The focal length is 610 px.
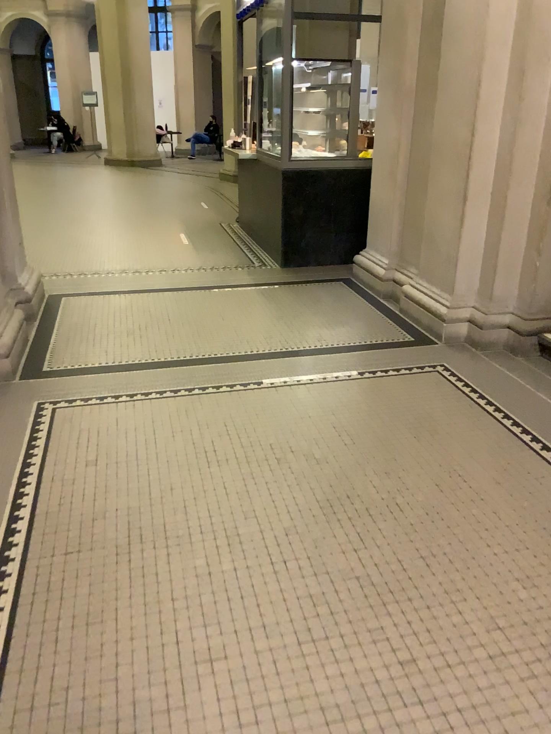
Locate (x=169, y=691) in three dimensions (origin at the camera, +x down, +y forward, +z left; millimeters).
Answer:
(897, 1649, 283)

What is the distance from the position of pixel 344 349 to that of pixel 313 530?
1871mm

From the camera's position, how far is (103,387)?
11.4ft

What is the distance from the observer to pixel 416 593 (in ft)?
6.62

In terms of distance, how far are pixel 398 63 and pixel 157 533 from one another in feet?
14.0

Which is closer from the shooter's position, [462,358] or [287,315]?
[462,358]

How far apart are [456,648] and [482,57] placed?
322 centimetres

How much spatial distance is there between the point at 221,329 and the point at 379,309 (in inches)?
51.6

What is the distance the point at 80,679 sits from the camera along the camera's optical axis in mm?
1690

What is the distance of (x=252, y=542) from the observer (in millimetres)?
2238

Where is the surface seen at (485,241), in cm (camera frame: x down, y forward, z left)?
(-77, 397, -137)

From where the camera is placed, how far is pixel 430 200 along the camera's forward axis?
4543mm

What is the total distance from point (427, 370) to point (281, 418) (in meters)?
1.12

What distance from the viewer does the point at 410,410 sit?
3.27m

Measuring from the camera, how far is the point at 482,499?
8.26ft

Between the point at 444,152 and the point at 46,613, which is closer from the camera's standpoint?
the point at 46,613

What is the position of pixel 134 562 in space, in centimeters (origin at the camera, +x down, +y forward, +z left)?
(71, 214, 49)

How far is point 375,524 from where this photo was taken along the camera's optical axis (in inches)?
92.4

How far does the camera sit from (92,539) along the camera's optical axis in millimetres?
2254

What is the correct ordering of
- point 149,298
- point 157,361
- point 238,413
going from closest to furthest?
point 238,413
point 157,361
point 149,298

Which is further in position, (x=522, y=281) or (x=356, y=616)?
(x=522, y=281)

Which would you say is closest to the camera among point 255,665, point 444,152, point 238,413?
point 255,665

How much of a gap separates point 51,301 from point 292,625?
369 centimetres
